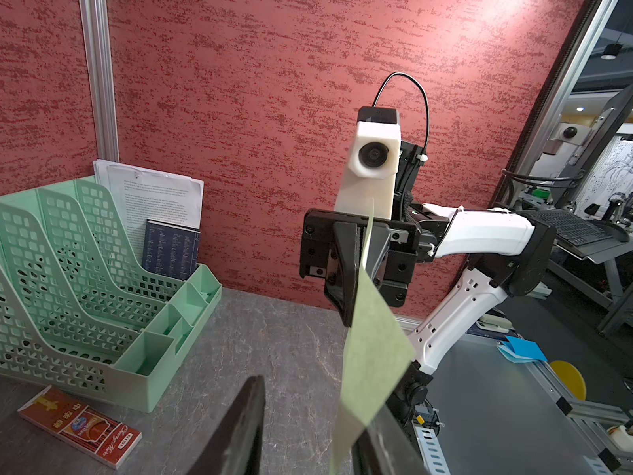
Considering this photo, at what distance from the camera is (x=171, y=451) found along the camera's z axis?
42.6cm

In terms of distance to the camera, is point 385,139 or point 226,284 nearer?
point 385,139

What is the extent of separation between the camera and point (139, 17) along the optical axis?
564 millimetres

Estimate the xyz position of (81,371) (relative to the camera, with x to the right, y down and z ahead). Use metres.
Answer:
(-0.398, 0.213, 0.436)

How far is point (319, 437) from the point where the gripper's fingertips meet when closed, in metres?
0.50

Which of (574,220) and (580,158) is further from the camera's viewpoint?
(574,220)

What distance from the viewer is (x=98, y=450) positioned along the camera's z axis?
39.1 cm

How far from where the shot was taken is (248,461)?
0.233ft

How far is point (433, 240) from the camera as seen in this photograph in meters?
0.33

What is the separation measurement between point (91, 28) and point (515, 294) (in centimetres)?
94.8

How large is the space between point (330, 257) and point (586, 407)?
90.2 centimetres

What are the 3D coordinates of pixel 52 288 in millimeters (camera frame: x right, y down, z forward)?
(-499, 90, 482)

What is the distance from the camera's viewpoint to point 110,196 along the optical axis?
57.2 centimetres

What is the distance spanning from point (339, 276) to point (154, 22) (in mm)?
696

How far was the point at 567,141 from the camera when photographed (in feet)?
2.12

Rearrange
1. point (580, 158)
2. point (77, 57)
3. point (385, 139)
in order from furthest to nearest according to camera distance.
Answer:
point (580, 158) → point (77, 57) → point (385, 139)

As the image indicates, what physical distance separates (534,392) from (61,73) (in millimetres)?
1302

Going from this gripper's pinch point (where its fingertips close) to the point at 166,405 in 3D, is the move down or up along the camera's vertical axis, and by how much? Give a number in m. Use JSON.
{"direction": "down", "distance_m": 0.241}

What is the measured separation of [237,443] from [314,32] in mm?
696

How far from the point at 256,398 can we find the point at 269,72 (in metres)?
0.67

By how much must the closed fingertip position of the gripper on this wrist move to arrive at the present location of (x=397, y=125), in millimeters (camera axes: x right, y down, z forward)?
(60, -124, 94)

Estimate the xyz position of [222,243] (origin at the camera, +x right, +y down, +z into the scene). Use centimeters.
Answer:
(-27.9, 1.7, 77.8)

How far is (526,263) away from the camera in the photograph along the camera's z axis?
1.371ft

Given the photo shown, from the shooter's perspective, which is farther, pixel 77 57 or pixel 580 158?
pixel 580 158

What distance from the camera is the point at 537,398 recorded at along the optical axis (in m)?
0.71

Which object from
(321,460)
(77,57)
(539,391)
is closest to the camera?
(321,460)

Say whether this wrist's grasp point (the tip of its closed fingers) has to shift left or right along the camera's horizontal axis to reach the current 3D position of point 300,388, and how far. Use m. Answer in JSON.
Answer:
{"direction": "left", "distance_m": 0.031}
